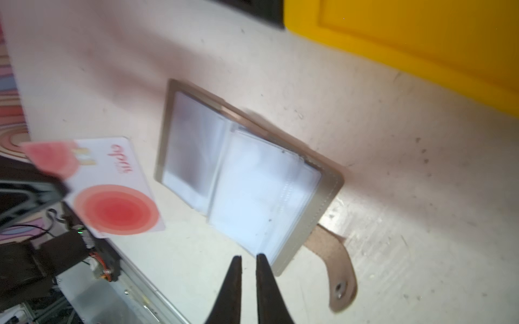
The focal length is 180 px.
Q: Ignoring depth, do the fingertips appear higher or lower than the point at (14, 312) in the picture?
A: In the picture, the fingertips appear higher than the point at (14, 312).
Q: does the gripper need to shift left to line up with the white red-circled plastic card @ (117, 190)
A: yes
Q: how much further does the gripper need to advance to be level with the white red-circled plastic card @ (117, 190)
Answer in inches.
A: 1.7 inches in the pointing direction.
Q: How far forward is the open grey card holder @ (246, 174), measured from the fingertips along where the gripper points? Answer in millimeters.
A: About 58 millimeters.
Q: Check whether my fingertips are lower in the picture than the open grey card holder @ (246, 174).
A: Yes.
